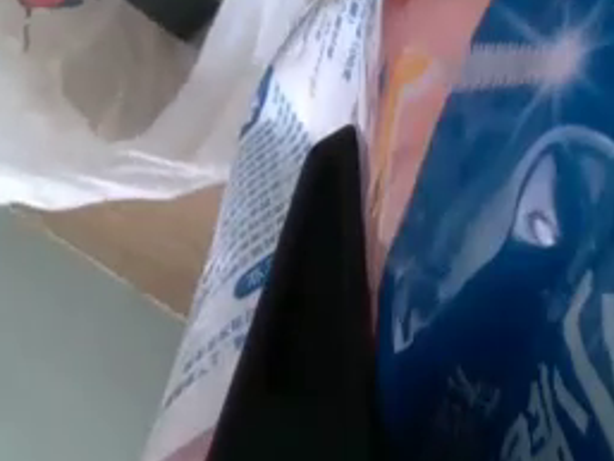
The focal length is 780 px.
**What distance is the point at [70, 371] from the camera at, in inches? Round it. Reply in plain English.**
Maybe 56 inches.

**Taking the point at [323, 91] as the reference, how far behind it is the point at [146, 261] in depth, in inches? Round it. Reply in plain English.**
Something like 13 inches.

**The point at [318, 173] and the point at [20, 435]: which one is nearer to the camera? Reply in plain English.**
Looks like the point at [318, 173].

